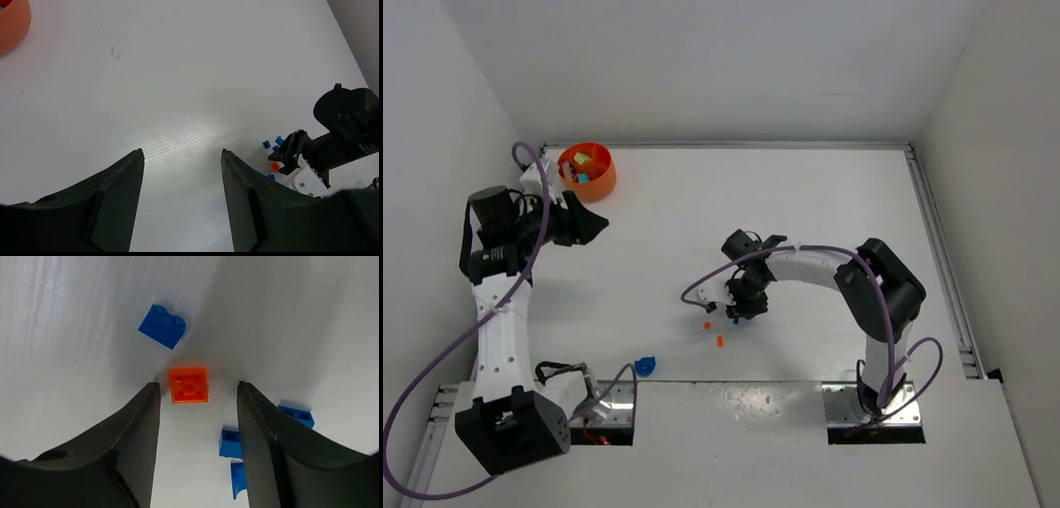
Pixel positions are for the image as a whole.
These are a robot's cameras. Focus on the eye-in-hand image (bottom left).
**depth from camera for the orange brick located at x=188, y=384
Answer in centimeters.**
I'd estimate 14.7 centimeters.

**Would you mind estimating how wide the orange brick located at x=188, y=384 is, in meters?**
Best guess: 0.017 meters.

